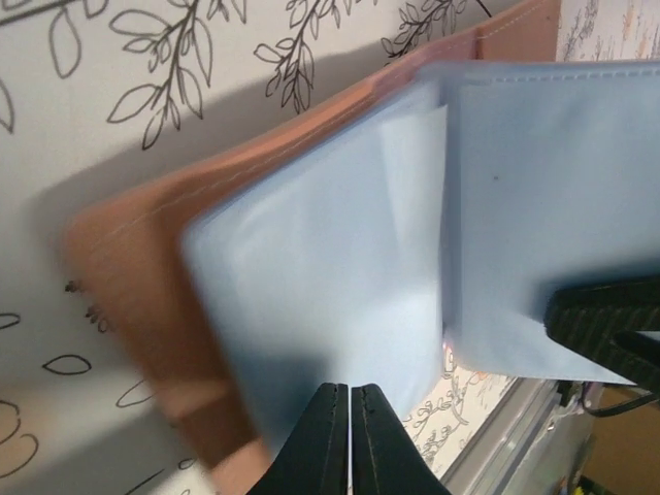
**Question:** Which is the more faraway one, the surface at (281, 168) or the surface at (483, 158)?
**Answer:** The surface at (483, 158).

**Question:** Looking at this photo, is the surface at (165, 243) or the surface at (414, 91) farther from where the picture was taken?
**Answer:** The surface at (414, 91).

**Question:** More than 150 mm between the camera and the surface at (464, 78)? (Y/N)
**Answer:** N.

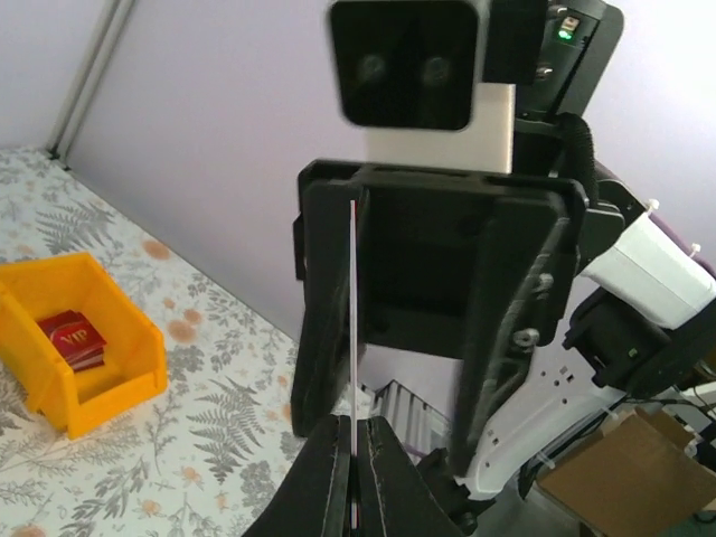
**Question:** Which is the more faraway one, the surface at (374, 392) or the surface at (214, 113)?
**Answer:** The surface at (374, 392).

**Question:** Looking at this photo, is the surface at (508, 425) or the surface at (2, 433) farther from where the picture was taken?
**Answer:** The surface at (508, 425).

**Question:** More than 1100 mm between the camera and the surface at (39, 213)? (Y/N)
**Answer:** N.

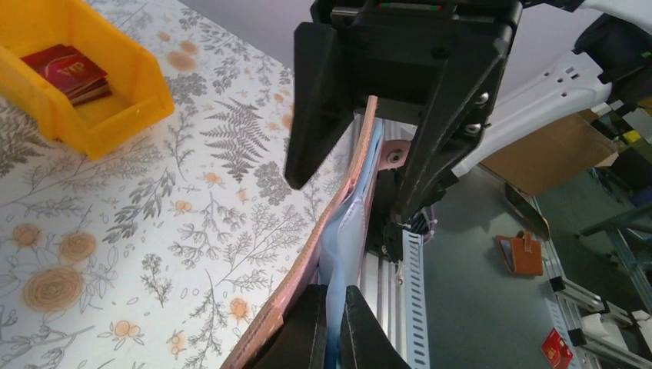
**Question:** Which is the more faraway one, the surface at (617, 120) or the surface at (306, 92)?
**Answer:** The surface at (617, 120).

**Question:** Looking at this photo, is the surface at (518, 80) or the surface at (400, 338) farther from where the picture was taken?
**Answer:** The surface at (518, 80).

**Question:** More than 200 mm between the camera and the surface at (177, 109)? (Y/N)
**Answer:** Y.

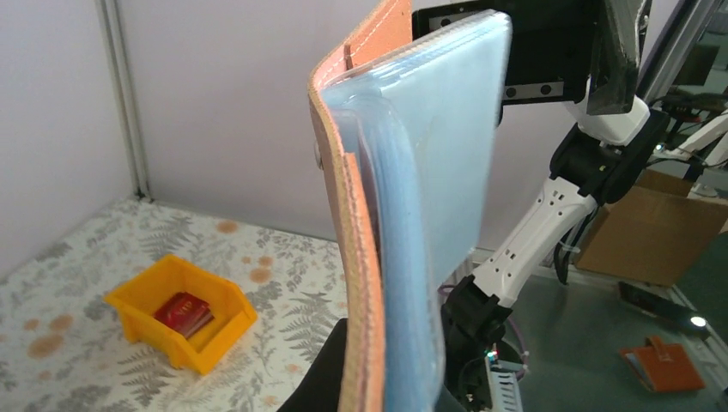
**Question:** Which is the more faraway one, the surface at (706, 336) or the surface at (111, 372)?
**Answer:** The surface at (706, 336).

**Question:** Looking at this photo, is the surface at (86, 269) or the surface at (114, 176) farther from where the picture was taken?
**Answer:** The surface at (114, 176).

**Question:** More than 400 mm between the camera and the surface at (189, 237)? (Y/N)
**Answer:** Y.

